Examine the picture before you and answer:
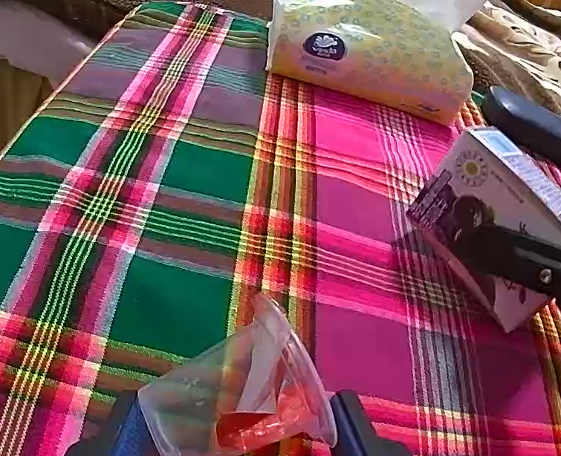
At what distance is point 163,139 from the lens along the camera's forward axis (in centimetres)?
21.1

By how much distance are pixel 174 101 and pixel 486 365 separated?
19.9cm

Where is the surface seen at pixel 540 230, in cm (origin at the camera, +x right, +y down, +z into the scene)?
(10.1, -0.2, 15.7)

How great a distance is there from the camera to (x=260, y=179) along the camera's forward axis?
207 mm

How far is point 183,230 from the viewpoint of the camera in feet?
0.568

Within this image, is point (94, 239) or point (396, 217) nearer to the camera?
point (94, 239)

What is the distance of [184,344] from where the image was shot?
0.139 m

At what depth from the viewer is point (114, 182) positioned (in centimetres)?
18.2

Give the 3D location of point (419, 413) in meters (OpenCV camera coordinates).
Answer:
(0.050, 0.063, 0.145)

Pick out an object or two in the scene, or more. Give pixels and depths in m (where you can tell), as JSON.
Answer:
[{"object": "plaid cloth", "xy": [128, 223], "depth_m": 0.168}, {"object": "crushed clear plastic cup", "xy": [224, 401]}, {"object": "carton", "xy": [469, 178], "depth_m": 0.175}]

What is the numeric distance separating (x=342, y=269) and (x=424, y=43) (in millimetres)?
181

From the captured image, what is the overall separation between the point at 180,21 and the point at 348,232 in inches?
8.96

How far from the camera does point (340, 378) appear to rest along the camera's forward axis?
0.146 metres

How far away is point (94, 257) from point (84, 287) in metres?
0.014

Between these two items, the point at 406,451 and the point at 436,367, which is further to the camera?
the point at 436,367

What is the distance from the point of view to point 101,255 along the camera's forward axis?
0.154 metres

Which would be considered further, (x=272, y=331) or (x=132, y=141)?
(x=132, y=141)

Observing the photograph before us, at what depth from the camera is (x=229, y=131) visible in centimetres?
22.9
